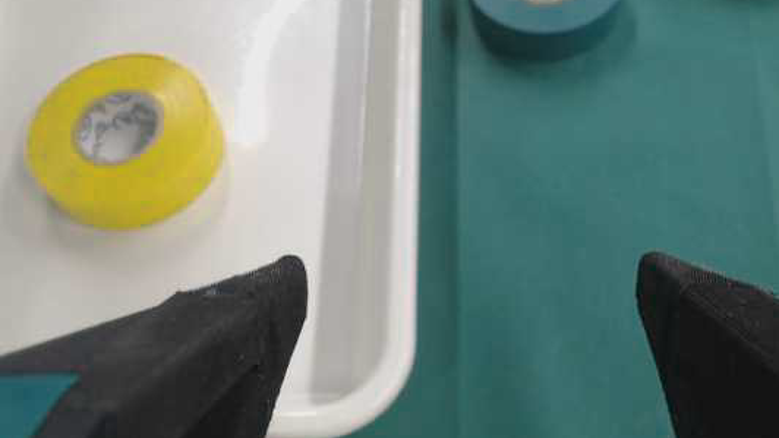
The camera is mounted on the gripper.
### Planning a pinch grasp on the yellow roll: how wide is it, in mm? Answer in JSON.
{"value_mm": 73}

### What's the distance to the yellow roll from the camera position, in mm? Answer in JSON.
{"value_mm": 387}

